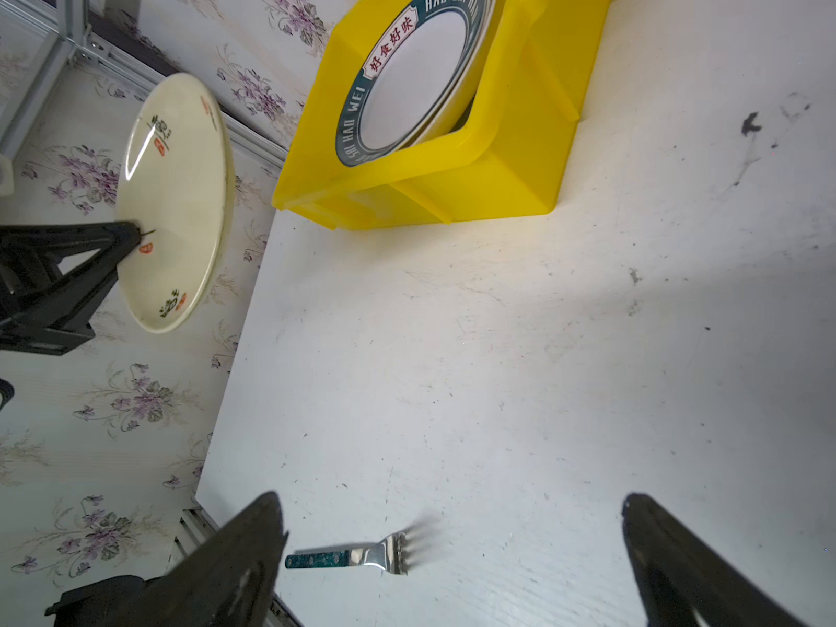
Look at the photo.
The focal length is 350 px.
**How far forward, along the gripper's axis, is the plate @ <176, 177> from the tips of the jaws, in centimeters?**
Around 19.3 cm to go.

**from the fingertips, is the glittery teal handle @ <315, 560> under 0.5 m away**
Yep

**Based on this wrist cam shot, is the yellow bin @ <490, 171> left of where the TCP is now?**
Nope

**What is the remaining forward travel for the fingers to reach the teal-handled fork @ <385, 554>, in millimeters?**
That'd be 99 mm.

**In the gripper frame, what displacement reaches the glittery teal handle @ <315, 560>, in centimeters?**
It's 12.0 cm left, 24.6 cm down and 12.9 cm forward.

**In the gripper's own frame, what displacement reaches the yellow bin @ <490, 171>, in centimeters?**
The TCP reaches the yellow bin @ <490, 171> after a tool-frame translation of 2.7 cm right, 6.2 cm up and 16.2 cm forward.

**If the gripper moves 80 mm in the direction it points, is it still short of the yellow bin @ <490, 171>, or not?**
Yep

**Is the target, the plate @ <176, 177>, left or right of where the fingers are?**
Going by the photo, left.

